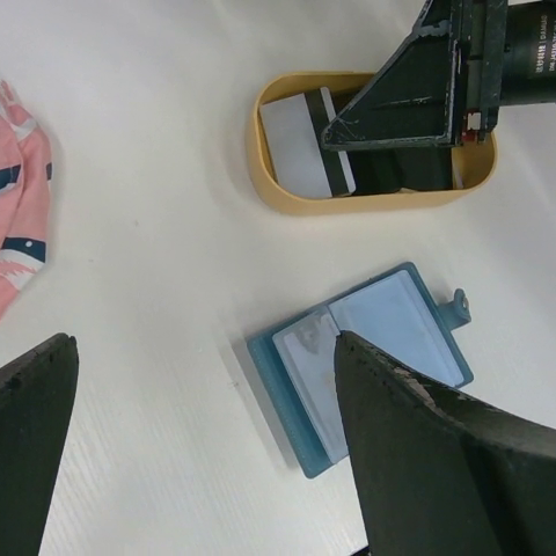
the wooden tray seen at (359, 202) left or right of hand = right
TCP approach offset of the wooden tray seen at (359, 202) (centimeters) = 20
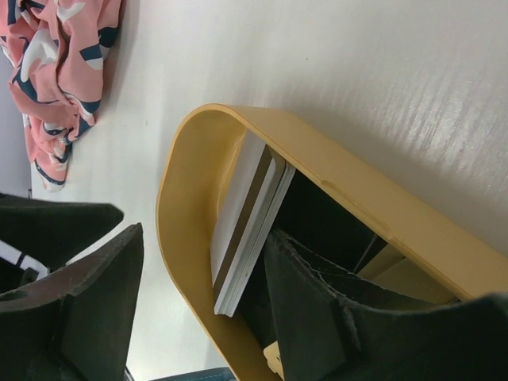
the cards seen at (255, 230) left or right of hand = right
